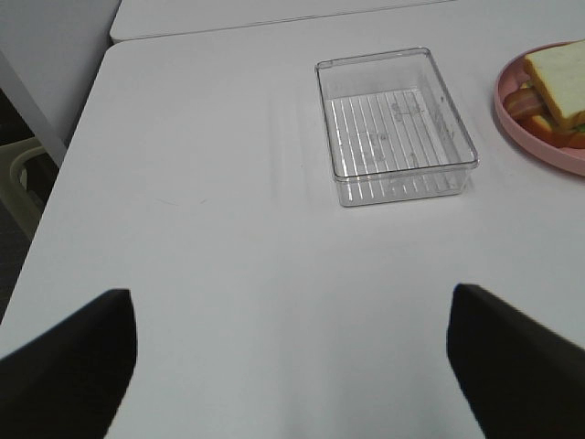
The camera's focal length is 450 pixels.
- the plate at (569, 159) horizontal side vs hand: right
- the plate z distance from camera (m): 0.427
